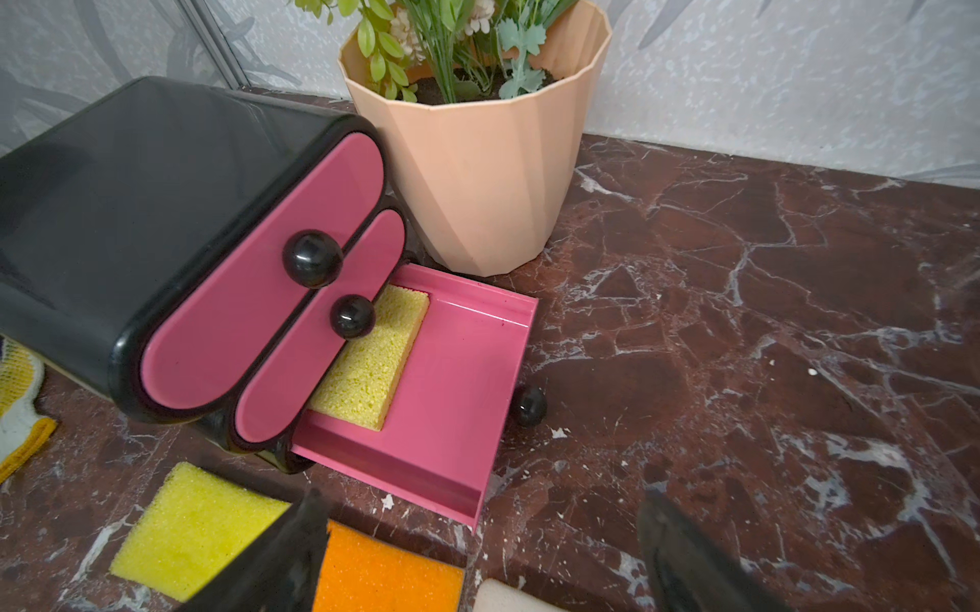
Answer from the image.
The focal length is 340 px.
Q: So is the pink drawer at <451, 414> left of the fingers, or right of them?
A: Left.
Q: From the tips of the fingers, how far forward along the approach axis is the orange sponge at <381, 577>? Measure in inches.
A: 2.5 in.
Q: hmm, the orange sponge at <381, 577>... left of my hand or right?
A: Left.
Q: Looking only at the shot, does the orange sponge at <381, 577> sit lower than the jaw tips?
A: Yes.
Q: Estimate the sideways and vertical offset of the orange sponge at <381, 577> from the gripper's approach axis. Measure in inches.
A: Left by 2.5 in, down by 6.2 in.
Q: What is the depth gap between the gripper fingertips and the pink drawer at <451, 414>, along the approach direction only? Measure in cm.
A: 15.5 cm.
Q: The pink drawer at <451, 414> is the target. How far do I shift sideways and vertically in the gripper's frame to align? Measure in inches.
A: Left by 0.9 in, down by 4.4 in.
